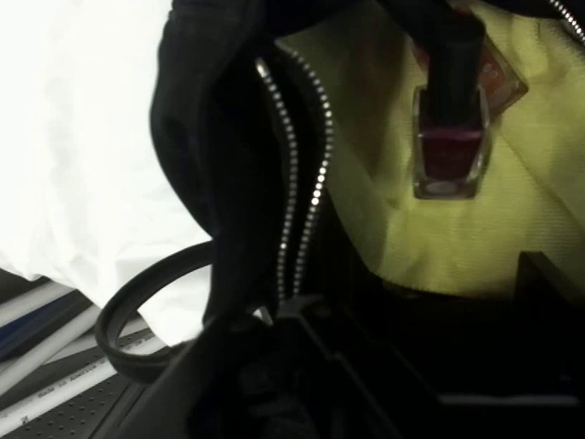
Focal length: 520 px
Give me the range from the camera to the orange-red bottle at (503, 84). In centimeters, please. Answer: Somewhere near 20.9 cm.
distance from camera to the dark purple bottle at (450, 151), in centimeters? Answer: 20.4 cm, roughly.
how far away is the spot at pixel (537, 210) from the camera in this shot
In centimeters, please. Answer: 21.9 cm, roughly.
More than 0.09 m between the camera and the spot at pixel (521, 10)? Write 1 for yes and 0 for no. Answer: 1
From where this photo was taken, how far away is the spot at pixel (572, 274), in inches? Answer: It's 8.5 in away.
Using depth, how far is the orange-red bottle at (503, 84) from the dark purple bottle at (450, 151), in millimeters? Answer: My estimate is 39 mm.
